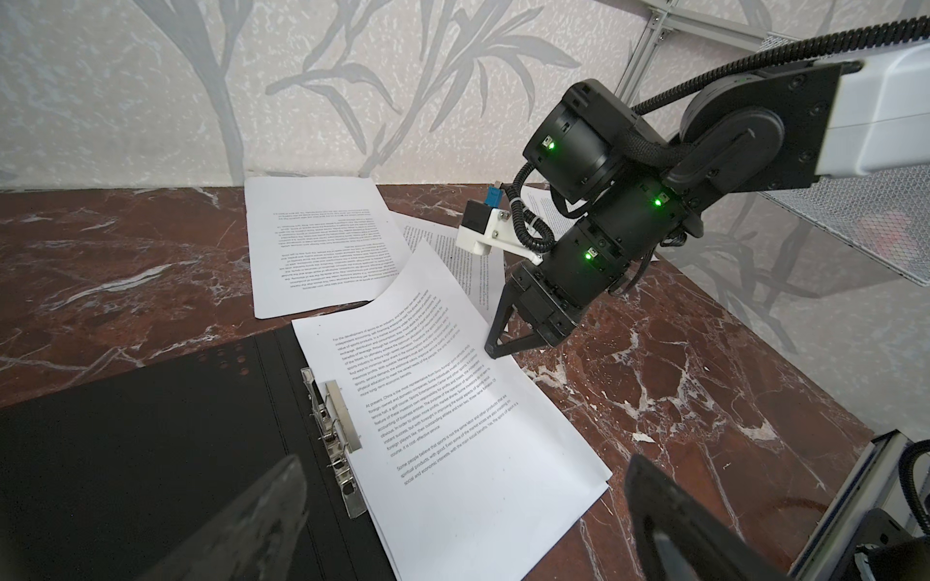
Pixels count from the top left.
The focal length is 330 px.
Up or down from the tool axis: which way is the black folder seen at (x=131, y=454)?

Down

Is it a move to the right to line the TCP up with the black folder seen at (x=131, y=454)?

No

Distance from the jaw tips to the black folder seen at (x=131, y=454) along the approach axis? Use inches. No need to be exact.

Around 5 in

